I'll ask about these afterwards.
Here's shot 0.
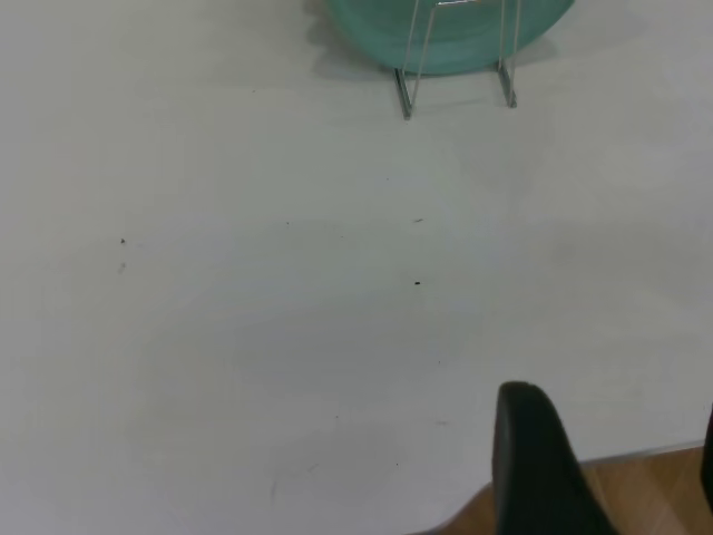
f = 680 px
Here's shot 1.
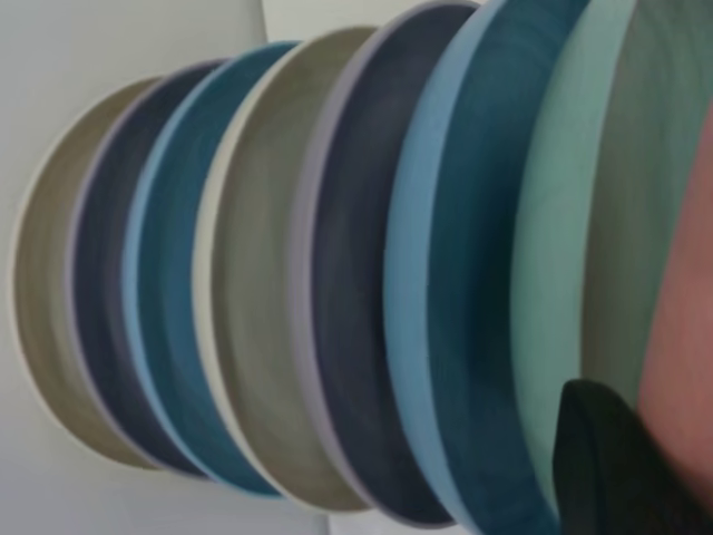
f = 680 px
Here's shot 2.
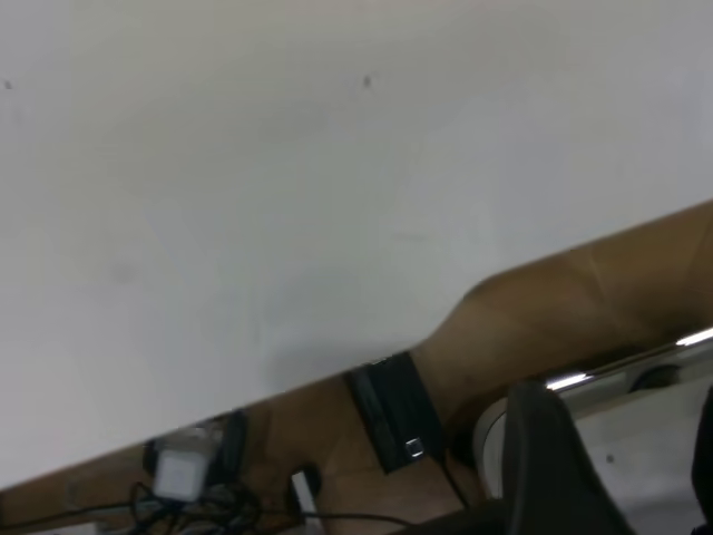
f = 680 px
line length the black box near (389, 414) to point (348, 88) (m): 0.817
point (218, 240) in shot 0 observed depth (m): 0.489
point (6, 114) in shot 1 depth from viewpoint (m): 0.344
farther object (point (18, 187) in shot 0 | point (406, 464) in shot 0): point (18, 187) in shot 0
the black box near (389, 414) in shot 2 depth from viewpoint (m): 1.154
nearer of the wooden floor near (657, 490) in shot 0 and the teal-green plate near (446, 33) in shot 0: wooden floor
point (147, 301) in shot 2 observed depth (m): 0.412
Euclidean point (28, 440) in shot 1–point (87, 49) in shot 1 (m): 0.206
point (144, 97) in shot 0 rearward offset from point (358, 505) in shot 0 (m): 0.137
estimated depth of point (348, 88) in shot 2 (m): 0.418
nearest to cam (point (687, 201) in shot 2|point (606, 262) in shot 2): point (687, 201) in shot 2
